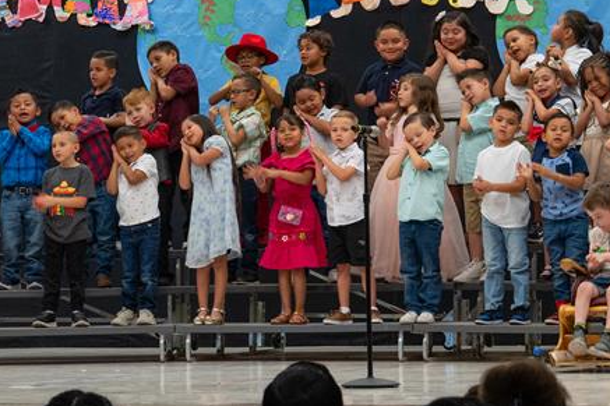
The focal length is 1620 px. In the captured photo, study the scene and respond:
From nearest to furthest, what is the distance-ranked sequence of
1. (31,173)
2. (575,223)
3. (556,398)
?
(556,398) → (575,223) → (31,173)

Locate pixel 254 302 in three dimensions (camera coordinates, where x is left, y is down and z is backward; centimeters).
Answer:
(29, 58, -947)

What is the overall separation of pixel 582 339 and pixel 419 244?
129cm

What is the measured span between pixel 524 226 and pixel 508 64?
1.18 metres

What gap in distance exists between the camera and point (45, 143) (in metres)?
9.78

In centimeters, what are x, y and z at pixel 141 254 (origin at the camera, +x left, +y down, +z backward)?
(92, 29, -919)

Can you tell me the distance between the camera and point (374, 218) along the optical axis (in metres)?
9.04

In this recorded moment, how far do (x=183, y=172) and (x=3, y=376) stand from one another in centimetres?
156

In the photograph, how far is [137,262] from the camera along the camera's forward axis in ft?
30.2

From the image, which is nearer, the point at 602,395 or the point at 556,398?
the point at 556,398

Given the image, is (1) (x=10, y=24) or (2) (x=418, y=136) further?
(1) (x=10, y=24)

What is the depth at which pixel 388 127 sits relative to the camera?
925 centimetres

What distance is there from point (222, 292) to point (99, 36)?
3.05 m

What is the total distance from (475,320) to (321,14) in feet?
9.09

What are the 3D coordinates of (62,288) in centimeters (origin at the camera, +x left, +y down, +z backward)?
(157, 55, -1054)

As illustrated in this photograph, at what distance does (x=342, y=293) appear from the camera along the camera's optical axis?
8.88 m

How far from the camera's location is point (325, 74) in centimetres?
923

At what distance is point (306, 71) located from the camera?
939cm

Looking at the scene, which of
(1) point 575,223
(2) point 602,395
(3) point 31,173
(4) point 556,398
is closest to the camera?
(4) point 556,398

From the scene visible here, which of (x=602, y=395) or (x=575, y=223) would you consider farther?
(x=575, y=223)

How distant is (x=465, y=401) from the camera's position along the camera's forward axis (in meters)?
2.84

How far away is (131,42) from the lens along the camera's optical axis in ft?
36.9

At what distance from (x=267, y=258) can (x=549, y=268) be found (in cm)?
154
